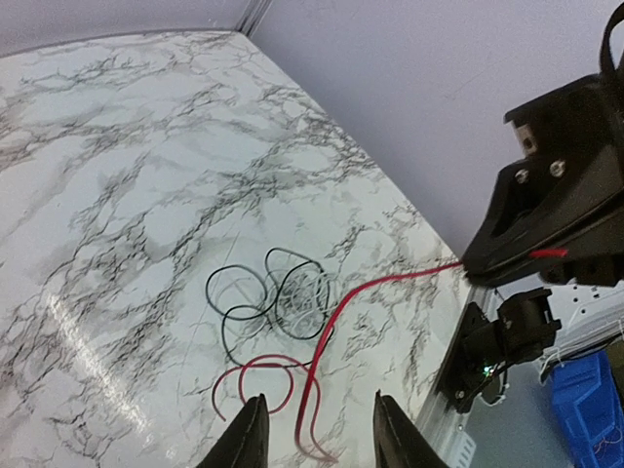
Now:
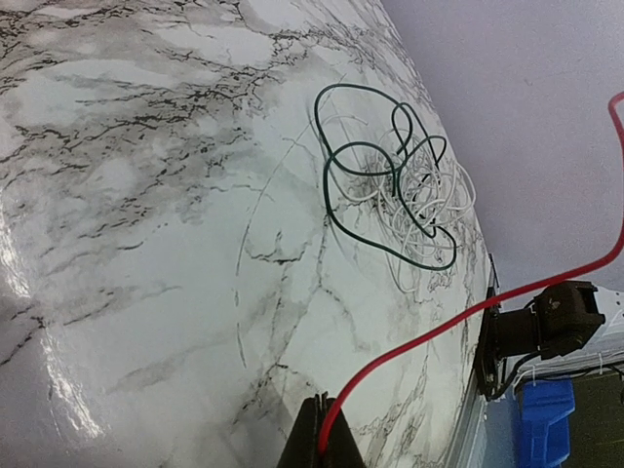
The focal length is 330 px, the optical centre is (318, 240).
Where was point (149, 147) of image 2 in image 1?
[127, 368]
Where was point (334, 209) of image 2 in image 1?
[232, 349]
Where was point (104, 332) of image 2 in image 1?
[132, 438]
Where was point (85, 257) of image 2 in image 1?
[119, 416]
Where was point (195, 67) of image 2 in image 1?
[133, 315]
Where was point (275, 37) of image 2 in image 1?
[173, 253]
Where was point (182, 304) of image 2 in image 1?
[157, 422]
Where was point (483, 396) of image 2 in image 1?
[454, 411]
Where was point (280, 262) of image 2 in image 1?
[199, 392]
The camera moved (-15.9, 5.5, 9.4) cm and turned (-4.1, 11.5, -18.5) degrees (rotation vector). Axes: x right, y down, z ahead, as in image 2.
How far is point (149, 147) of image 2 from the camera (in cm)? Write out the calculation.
In image 1: (127, 368)
Lens distortion: too large to triangulate
Depth ≈ 8.9 cm
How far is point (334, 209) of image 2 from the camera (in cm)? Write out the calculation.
In image 1: (232, 349)
Lens distortion: small
With the camera's turn undone = (232, 349) rotated by (4.1, -11.5, 18.5) degrees = (130, 286)
Shift in x = 130 - 334 = -204 px
Pixels from centre = 130 - 318 = -188 px
Depth = (focal length × move right - pixels from centre × move ahead) / shift = (330 × (-15.9) - (-188) × 9.4) / (-204) = (-5247 - (-1767.2)) / (-204) = -3479.8 / (-204) = 17.1 cm
